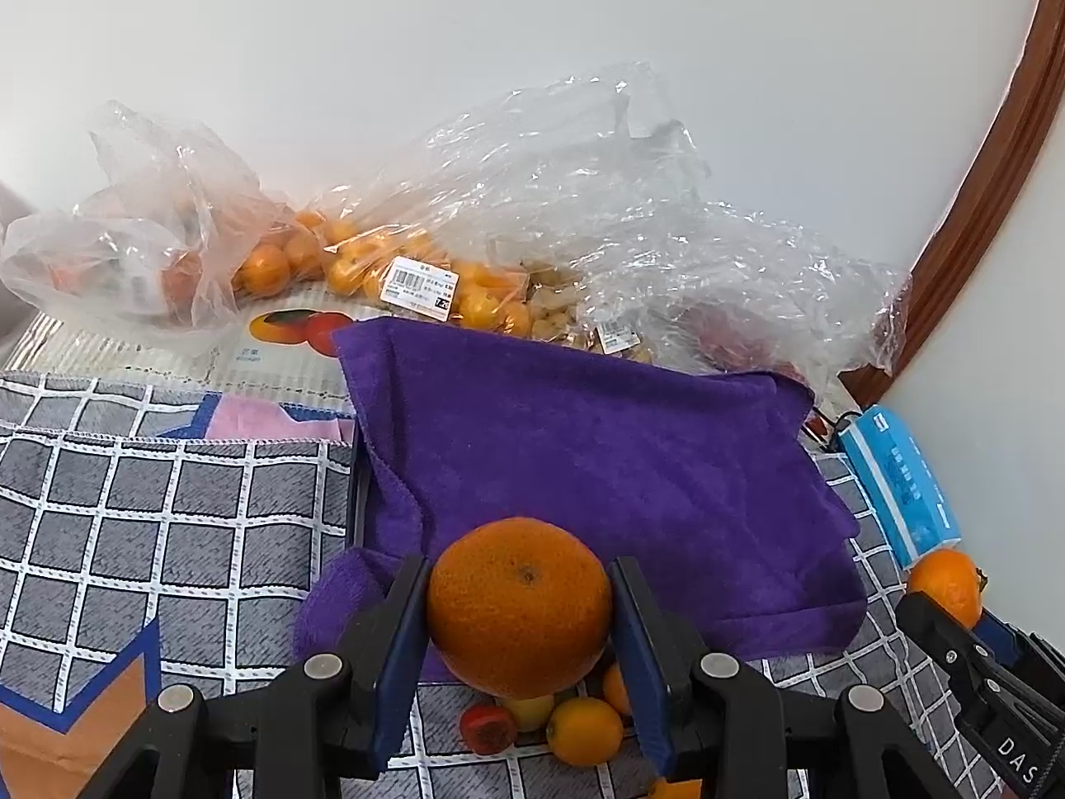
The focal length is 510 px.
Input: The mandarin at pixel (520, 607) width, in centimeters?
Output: 4 cm.
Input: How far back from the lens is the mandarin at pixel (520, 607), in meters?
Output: 0.10 m.
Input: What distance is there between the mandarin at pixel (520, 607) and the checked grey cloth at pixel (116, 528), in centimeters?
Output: 23 cm.
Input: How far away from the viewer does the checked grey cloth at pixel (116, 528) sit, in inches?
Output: 8 in.
